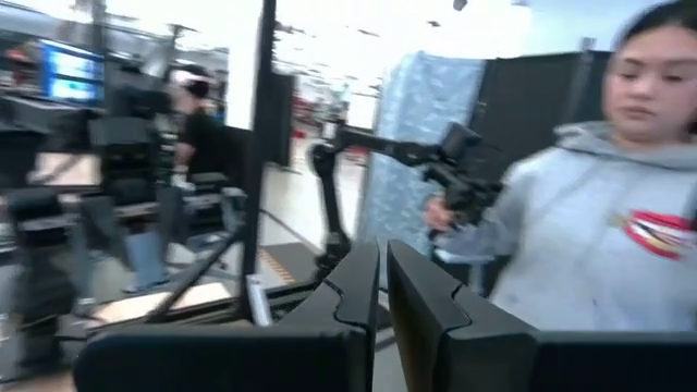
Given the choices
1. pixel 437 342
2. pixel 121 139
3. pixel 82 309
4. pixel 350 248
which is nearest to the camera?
pixel 437 342

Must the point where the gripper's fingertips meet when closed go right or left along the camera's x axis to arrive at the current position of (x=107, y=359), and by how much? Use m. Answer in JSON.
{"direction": "left", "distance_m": 0.034}

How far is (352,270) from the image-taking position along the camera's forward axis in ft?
0.266

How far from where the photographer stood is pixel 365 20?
14.547 feet

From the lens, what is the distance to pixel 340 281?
0.246 feet

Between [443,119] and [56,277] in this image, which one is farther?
[443,119]

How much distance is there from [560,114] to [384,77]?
1.293m

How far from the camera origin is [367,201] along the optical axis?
8.763ft

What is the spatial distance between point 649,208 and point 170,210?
65.0cm

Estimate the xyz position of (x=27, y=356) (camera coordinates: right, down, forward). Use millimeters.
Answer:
(-530, 259, 574)

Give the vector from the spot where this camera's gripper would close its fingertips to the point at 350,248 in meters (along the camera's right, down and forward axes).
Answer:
(-0.012, 0.115, 0.841)

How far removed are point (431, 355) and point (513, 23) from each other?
172.41 inches

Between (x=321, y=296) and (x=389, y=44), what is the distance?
15.351 feet

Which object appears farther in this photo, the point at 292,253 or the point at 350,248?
the point at 292,253

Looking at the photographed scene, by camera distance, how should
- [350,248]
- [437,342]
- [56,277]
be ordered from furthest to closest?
[350,248]
[56,277]
[437,342]

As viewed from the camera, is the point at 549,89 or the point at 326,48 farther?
the point at 326,48

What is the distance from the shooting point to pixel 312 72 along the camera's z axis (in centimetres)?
476.2

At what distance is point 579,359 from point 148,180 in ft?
1.359

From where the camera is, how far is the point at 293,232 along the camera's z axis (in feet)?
12.320

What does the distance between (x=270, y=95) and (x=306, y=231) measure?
315.2 centimetres

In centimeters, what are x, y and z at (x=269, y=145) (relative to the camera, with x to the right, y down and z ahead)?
(-16.8, -11.1, 73.2)

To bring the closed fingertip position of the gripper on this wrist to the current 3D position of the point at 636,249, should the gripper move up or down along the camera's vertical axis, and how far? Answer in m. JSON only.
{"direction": "down", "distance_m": 0.056}

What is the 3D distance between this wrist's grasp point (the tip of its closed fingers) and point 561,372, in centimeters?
7.5

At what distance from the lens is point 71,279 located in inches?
23.39

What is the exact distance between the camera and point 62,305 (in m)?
0.591

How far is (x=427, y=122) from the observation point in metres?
2.307

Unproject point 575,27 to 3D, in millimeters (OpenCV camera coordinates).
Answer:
(1978, -1504, 3068)
